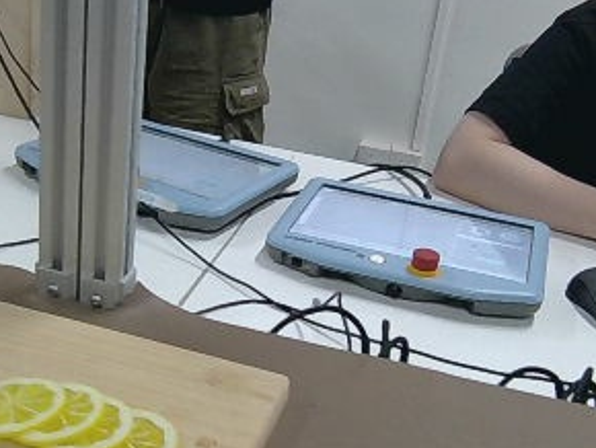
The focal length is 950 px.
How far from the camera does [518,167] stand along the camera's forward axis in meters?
1.205

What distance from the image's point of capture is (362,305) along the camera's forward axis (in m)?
0.963

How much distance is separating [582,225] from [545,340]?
0.271 meters

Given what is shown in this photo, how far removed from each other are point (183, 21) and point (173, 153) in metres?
0.492

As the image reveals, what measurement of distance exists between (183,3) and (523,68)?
0.609 meters

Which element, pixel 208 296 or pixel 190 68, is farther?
pixel 190 68

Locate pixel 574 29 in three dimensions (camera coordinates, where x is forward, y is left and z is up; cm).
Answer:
(130.4, -37.2, 26.1)

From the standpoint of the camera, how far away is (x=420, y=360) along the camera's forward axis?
0.881 metres

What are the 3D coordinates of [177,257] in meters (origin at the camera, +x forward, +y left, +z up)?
(1.010, 0.128, -0.036)

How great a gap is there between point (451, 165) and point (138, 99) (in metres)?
0.694

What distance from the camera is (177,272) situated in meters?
0.981

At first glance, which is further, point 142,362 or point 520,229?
point 520,229

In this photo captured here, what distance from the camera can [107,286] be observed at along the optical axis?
2.185 feet

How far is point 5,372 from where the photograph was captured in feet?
1.861

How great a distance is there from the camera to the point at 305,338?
0.887 metres

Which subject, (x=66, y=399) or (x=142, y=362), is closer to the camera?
(x=66, y=399)

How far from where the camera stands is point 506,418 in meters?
0.625

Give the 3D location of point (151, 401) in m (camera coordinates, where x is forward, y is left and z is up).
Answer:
(0.559, 0.087, -0.106)

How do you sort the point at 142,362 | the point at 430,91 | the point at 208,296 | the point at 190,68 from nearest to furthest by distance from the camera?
the point at 142,362
the point at 208,296
the point at 190,68
the point at 430,91

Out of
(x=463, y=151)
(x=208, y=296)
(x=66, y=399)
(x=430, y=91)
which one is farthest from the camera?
(x=430, y=91)

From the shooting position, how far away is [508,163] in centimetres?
121.1

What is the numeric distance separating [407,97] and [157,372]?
6.730 feet

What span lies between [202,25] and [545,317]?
882mm
